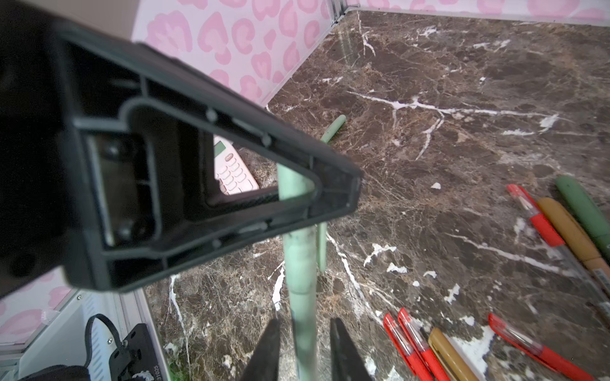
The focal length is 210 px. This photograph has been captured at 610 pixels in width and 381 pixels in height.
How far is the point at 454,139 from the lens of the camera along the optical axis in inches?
11.32

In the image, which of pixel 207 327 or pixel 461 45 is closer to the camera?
pixel 207 327

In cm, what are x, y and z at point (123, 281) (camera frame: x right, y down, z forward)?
(-5.2, 2.4, 6.2)

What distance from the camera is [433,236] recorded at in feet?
0.820

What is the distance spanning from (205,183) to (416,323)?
0.246m

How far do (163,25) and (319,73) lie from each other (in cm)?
29.1

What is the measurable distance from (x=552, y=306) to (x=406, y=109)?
0.877ft

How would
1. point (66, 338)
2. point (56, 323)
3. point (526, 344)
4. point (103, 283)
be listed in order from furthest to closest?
point (56, 323)
point (66, 338)
point (526, 344)
point (103, 283)

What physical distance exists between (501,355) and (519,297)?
0.053m

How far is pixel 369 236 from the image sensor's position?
0.277 meters

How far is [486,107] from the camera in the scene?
0.289m

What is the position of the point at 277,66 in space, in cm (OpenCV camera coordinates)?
(-6.3, -29.4, 54.2)

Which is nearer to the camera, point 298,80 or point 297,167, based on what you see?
point 297,167

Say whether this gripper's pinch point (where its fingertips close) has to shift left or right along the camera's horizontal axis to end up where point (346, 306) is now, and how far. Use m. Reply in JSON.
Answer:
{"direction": "right", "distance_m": 0.048}

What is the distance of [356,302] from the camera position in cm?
25.1

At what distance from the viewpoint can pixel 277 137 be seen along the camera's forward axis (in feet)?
0.199

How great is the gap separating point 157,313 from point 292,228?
0.411 meters

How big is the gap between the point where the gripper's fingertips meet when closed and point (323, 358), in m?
0.193

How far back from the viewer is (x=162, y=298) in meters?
0.363

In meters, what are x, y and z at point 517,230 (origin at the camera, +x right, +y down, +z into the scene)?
(0.226, 0.038, 0.223)

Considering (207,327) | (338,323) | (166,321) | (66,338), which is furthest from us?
(66,338)

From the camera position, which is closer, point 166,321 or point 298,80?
point 166,321

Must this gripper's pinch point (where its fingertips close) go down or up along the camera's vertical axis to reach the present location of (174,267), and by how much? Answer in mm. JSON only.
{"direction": "up", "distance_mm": 29}

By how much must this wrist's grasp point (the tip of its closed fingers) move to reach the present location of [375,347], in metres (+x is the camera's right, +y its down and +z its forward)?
(0.073, 0.105, 0.133)

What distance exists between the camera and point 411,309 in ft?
0.754

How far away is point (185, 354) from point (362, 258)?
282mm

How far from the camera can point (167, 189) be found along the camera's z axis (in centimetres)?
6.5
